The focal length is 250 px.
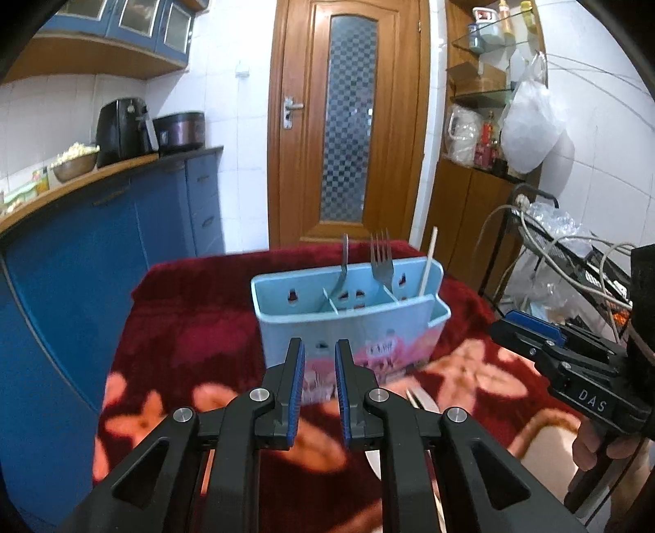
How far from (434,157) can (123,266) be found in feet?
4.944

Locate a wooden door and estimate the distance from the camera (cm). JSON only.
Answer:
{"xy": [348, 123], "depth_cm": 116.1}

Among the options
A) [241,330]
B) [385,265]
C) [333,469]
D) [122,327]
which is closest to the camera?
[333,469]

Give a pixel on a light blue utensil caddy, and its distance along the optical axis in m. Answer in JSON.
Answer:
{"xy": [352, 324], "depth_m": 0.185}

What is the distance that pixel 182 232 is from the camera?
3.049 feet

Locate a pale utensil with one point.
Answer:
[422,404]

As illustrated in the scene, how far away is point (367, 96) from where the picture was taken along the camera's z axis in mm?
1076

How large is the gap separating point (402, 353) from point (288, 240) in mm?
1347

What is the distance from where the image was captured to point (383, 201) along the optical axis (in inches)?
54.70

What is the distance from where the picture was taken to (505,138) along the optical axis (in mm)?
483

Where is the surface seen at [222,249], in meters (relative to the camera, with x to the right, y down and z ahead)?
(-0.616, -0.192, 1.466)

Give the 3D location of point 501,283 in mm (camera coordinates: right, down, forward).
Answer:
(565, 10, 654)

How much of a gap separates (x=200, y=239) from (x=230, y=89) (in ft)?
2.743

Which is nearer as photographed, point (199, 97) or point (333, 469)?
point (333, 469)

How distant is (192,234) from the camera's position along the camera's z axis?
1029 millimetres

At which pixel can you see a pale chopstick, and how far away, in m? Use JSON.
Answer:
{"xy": [429, 262], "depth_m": 0.260}

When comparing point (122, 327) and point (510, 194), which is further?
point (122, 327)

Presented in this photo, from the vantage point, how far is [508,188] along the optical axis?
67.9 cm

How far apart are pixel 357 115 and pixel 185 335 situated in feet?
4.369

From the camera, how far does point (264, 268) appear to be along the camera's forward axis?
43.7 cm

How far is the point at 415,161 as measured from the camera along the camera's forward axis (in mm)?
1259
